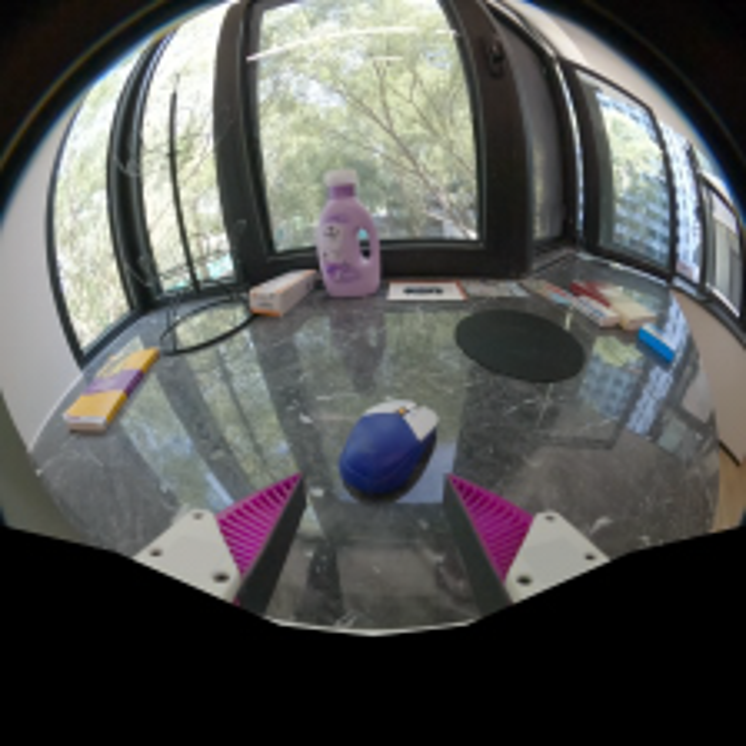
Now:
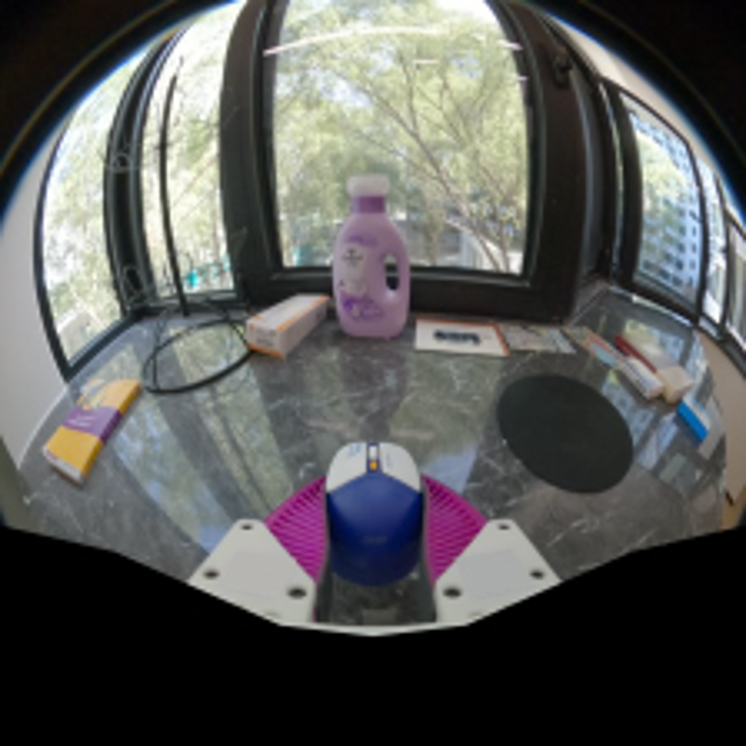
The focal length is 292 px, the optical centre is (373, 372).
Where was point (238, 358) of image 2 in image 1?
[242, 321]
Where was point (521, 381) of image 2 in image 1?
[476, 314]
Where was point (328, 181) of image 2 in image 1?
[307, 183]
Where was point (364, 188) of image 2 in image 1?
[338, 178]
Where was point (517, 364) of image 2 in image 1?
[474, 304]
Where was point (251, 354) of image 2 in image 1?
[254, 318]
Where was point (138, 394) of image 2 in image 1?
[156, 358]
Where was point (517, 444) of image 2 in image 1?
[471, 351]
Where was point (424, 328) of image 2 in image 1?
[396, 287]
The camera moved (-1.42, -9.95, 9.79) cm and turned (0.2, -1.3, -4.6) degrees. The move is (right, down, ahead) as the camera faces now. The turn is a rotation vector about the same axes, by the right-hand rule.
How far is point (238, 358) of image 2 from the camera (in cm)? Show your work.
In image 1: (242, 321)
Lens distortion: too large to triangulate
Depth by eye: about 47.1 cm
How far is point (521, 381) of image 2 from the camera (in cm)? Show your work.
In image 1: (476, 314)
Lens distortion: too large to triangulate
Depth by eye: about 39.2 cm
